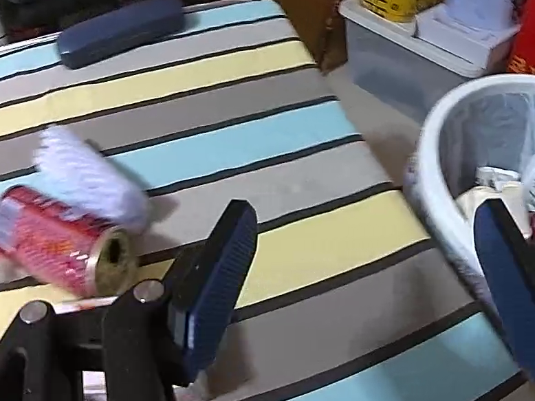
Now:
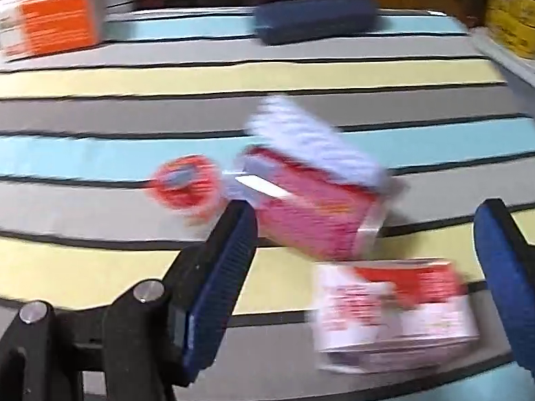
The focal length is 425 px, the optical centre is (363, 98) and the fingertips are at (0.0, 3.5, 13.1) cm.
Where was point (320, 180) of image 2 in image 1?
[55, 217]
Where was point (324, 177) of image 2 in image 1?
[61, 213]
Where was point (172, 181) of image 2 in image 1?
out of view
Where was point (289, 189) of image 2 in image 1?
[27, 230]
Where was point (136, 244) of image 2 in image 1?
out of view
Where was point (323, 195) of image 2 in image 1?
[51, 234]
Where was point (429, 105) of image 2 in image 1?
[221, 105]
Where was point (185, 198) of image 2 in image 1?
out of view
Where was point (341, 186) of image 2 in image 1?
[70, 222]
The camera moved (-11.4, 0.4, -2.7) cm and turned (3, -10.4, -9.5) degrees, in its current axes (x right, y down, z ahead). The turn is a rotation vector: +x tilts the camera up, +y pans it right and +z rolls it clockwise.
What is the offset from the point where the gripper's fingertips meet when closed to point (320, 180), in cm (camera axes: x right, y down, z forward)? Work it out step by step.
Same point in image 1: (55, 217)
Lens distortion: too large to triangulate
Depth ≈ 22.3 cm
Right of the camera = (x - centre x) · depth / focal length = (320 - 363) · 22.3 / 425 = -2.3 cm
Down from the camera = (y - centre y) · depth / focal length = (180 - 98) · 22.3 / 425 = 4.3 cm
From the fingertips = (right, down, depth) - fingertips = (-2.3, 4.3, 22.3) - (0.0, 3.5, 13.1) = (-2.3, 0.8, 9.2) cm
Between the fingers? no
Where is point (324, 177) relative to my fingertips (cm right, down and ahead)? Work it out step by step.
Same point in image 1: (61, 213)
Lens distortion: too large to triangulate
Depth ≈ 22.5 cm
Right of the camera = (x - centre x) · depth / focal length = (324 - 363) · 22.5 / 425 = -2.1 cm
Down from the camera = (y - centre y) · depth / focal length = (177 - 98) · 22.5 / 425 = 4.2 cm
From the fingertips = (right, down, depth) - fingertips = (-2.1, 4.2, 22.5) - (0.0, 3.5, 13.1) = (-2.1, 0.7, 9.4) cm
Between the fingers? no
